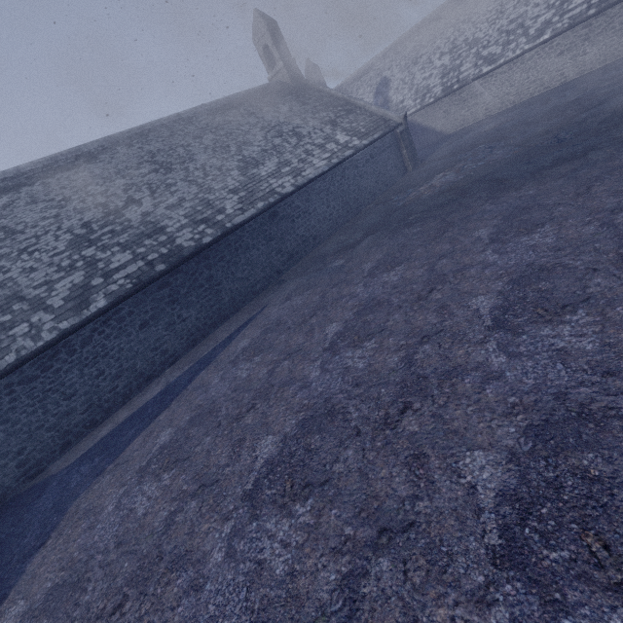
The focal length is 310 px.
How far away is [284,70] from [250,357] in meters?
21.7

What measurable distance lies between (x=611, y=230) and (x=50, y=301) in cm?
1419

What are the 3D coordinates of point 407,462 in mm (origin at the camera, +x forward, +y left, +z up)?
(3908, -1203, -1899)

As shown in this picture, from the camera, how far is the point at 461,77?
23.9 m

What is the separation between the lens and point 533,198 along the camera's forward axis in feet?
27.7

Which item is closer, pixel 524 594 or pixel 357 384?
pixel 524 594

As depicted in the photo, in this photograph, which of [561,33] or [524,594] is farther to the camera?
[561,33]

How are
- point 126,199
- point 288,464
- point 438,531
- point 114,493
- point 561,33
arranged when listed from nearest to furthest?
point 438,531
point 288,464
point 114,493
point 126,199
point 561,33

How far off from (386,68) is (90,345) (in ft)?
116

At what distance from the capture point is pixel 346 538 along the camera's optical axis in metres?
3.51

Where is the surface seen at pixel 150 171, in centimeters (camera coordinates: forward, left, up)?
(1411, 730, 633)

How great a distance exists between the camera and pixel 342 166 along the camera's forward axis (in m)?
16.7

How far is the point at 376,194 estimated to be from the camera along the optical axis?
1855 centimetres

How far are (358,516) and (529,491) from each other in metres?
1.81

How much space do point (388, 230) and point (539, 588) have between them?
11172mm

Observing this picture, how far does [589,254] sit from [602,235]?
69 cm

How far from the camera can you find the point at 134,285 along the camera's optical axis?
10.2m

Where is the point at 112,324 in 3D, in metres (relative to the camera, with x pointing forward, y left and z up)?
(9.95, 6.36, -0.42)

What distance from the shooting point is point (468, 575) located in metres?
2.76

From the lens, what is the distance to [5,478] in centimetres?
837

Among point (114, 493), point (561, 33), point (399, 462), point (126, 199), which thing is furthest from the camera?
point (561, 33)

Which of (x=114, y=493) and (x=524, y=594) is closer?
(x=524, y=594)

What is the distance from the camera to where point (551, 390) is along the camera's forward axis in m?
3.79
